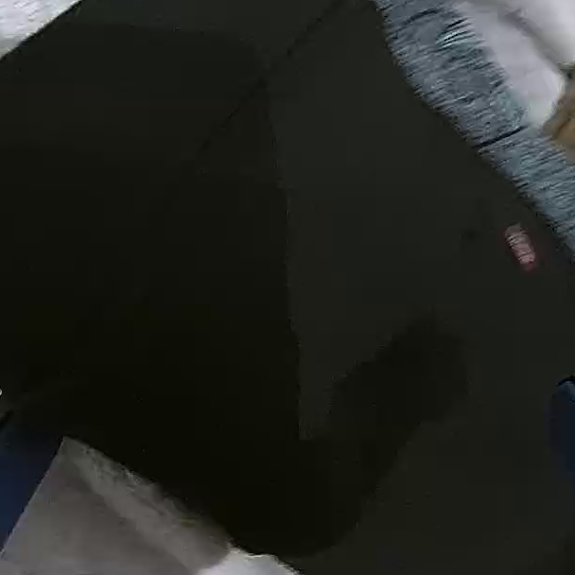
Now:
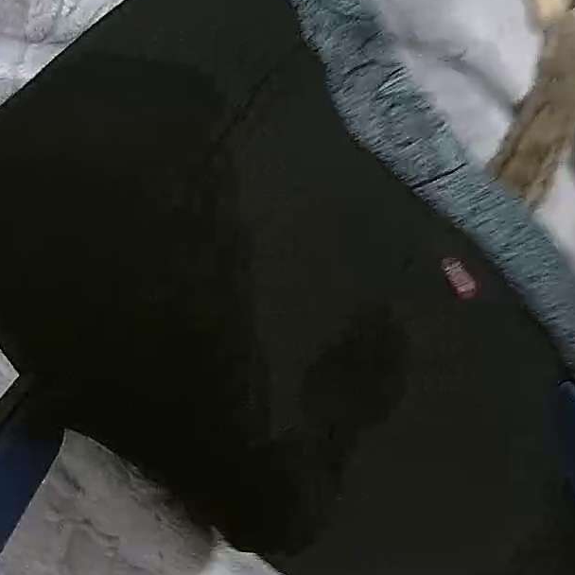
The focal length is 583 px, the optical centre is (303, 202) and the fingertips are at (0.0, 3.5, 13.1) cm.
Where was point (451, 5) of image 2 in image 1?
out of view
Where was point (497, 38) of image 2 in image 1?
out of view
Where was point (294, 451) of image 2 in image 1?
[335, 442]
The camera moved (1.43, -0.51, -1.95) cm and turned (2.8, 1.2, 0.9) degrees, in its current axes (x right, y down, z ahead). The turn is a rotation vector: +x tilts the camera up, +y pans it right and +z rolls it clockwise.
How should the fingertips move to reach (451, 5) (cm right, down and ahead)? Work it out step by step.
In image 1: out of view, so can't triangulate
Depth by eye ~ 24.1 cm
Right of the camera ~ 6.5 cm
Down from the camera ~ -8.7 cm
From the fingertips = (right, down, depth) - fingertips = (6.5, -8.7, 24.1) - (0.0, 3.5, 13.1) = (6.5, -12.2, 11.0) cm
Between the fingers? no
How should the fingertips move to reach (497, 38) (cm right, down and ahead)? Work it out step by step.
In image 1: out of view, so can't triangulate
Depth by eye ~ 26.1 cm
Right of the camera ~ 9.3 cm
Down from the camera ~ -7.9 cm
From the fingertips = (right, down, depth) - fingertips = (9.3, -7.9, 26.1) - (0.0, 3.5, 13.1) = (9.3, -11.4, 13.0) cm
Between the fingers? no
